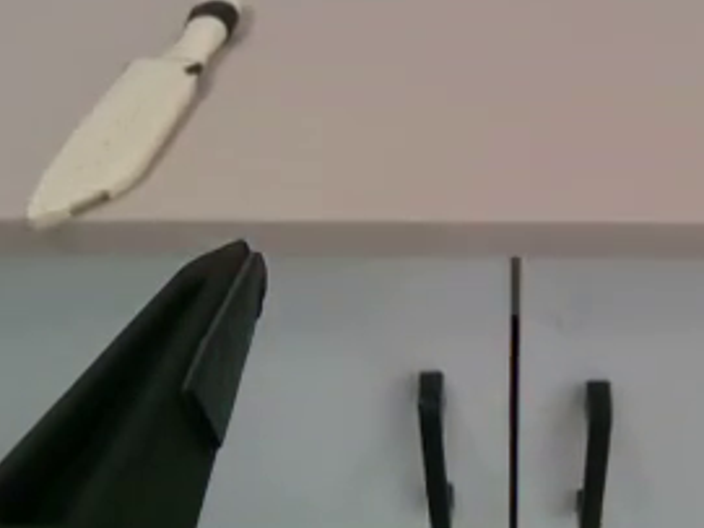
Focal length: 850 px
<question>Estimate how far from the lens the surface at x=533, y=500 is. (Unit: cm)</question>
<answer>Approx. 46.3 centimeters</answer>
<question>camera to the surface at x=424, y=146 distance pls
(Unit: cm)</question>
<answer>Approx. 39.7 centimeters</answer>
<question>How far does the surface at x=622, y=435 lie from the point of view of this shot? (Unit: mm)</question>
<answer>Approx. 421 millimeters</answer>
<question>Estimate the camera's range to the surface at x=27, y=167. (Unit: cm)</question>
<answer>Approx. 41.2 centimeters</answer>
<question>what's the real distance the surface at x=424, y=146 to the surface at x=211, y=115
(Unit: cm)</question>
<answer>Approx. 11.0 centimeters</answer>
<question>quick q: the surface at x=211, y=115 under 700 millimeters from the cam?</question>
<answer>Yes</answer>
